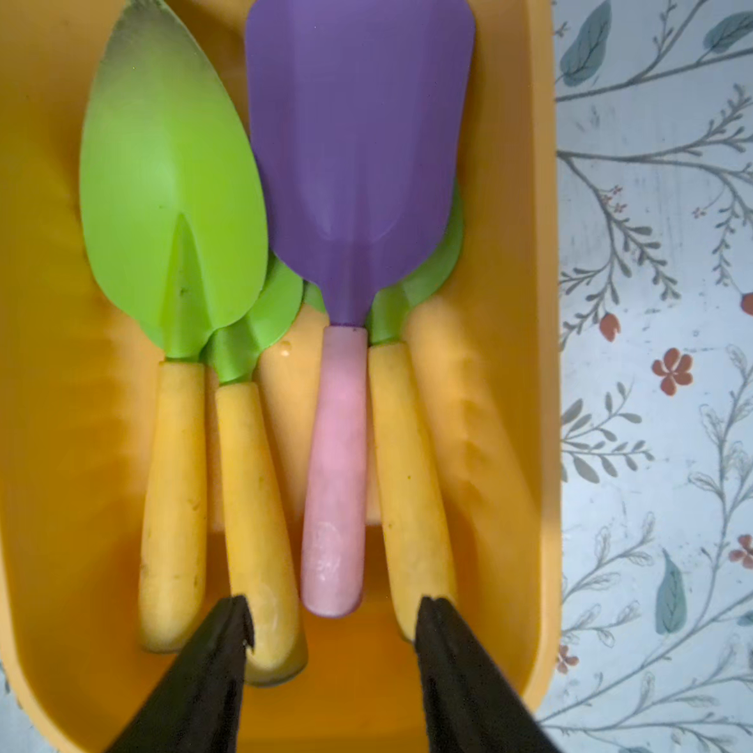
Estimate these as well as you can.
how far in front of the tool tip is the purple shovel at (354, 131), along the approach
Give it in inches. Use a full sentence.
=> Ignoring sideways offset, the purple shovel at (354, 131) is ahead of the fingertips along the approach axis by 4.0 inches.
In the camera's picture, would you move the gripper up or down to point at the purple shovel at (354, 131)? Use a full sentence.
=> In the gripper's camera frame, the direction toward the purple shovel at (354, 131) is up.
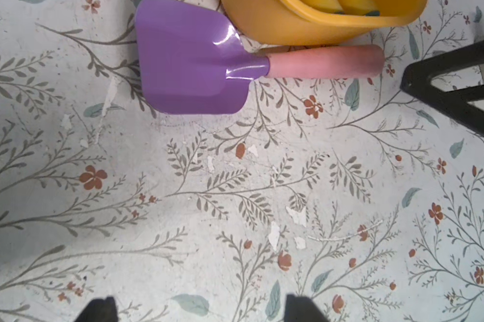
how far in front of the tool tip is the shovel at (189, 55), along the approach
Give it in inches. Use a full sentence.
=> Ignoring sideways offset, the shovel at (189, 55) is ahead of the fingertips along the approach axis by 6.1 inches.
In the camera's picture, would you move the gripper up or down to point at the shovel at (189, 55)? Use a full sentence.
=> In the gripper's camera frame, the direction toward the shovel at (189, 55) is up.
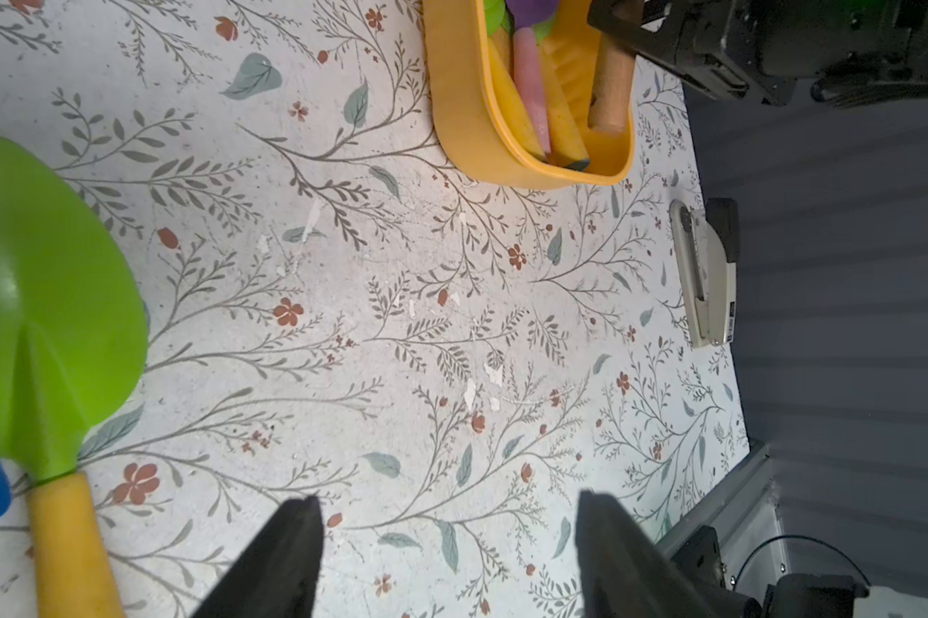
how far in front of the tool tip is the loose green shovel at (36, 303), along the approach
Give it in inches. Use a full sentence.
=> Ignoring sideways offset, the loose green shovel at (36, 303) is ahead of the fingertips along the approach axis by 3.2 inches.
